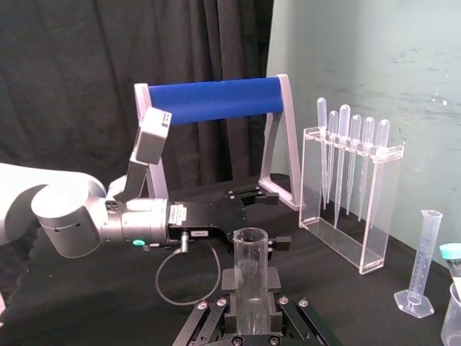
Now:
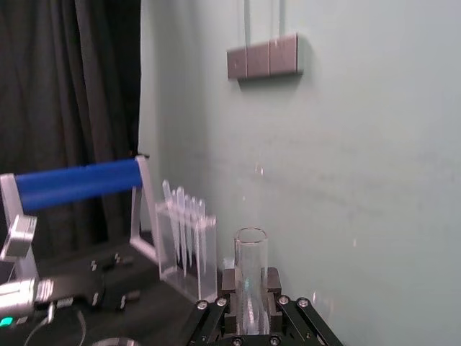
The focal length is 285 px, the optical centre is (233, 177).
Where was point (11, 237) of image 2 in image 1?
[143, 130]
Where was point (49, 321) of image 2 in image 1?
[183, 251]
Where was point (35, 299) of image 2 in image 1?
[168, 223]
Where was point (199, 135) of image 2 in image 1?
[345, 62]
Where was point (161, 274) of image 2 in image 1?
[301, 223]
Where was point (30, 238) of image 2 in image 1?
[162, 137]
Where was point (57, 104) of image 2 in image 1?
[187, 30]
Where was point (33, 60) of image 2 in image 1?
out of view
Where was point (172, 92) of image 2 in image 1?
[311, 11]
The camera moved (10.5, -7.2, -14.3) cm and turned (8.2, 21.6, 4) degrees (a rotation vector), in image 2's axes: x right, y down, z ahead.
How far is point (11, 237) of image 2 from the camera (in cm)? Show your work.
Match in image 1: (143, 130)
Lens distortion: small
Corrected for the turn = (143, 130) rotated by (-8.2, -21.6, -4) degrees = (1, 178)
Disparity in y = 178 - 237 = -59 px
Pixels from centre = 178 - 177 = 1 px
Depth = (focal length * move down - pixels from centre * move ahead) / disparity = (285 * (-7.2) - 1 * (-14.3)) / (-59) = (-2052 - (-14.3)) / (-59) = -2037.7 / (-59) = 34.5 cm
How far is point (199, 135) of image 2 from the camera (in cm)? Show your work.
Match in image 1: (345, 62)
Lens distortion: small
Corrected for the turn = (345, 62) rotated by (-8.2, -21.6, -4) degrees = (224, 110)
Disparity in x = 224 - 199 = 25 px
Pixels from centre = 224 - 233 = -9 px
Depth = (focal length * move right - pixels from centre * move ahead) / disparity = (285 * 10.5 - (-9) * (-14.3)) / 25 = (2992.5 - 128.7) / 25 = 2863.8 / 25 = 114.6 cm
